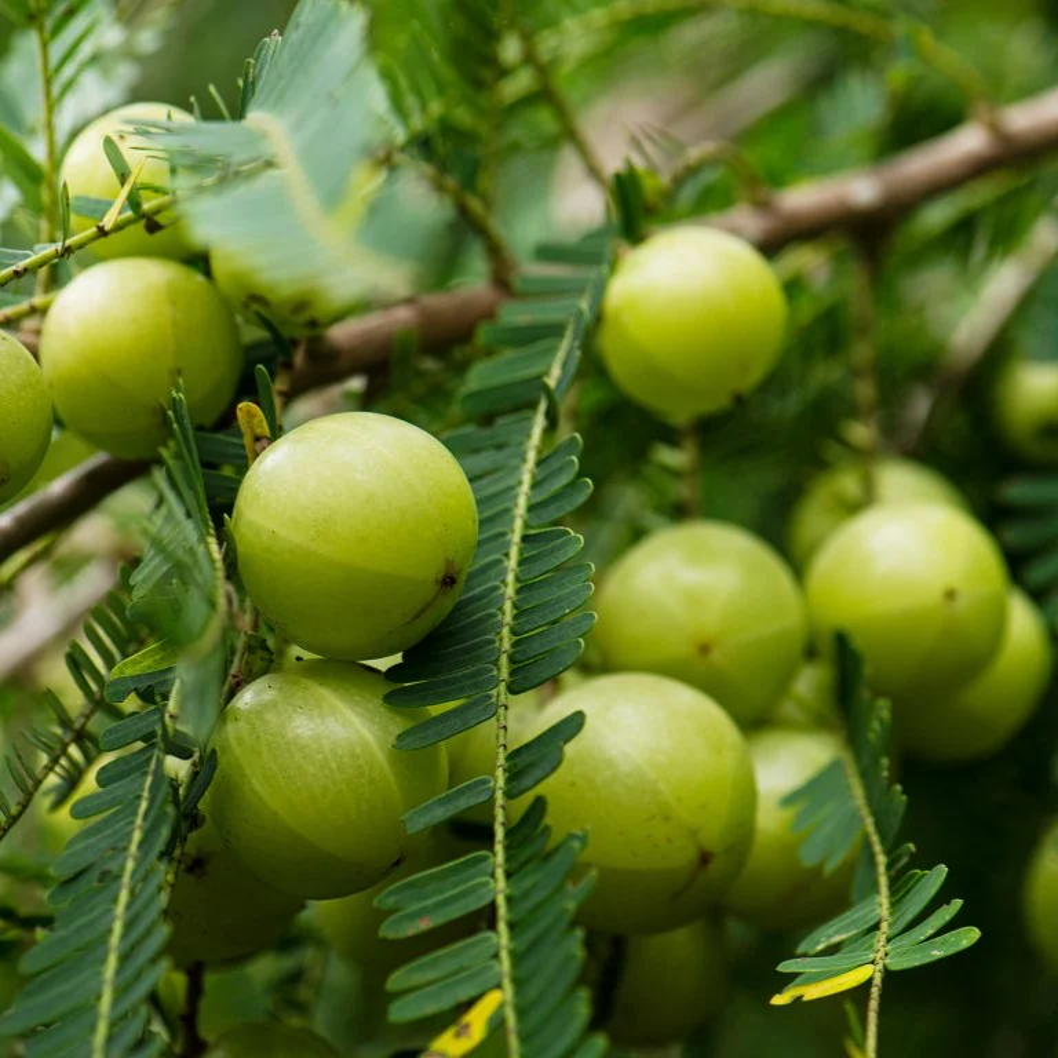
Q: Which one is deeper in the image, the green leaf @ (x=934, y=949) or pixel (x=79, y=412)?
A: pixel (x=79, y=412)
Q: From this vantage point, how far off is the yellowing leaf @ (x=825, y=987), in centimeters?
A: around 20.9 centimeters
